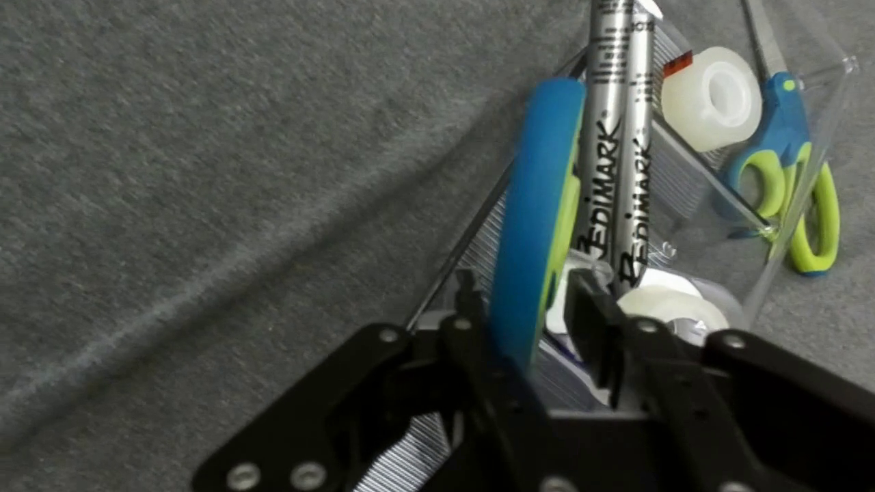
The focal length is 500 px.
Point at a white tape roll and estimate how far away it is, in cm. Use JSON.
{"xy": [718, 100], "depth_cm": 27.4}
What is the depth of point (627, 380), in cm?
12.6
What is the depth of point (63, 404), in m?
0.168
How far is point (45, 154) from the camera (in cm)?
17.2
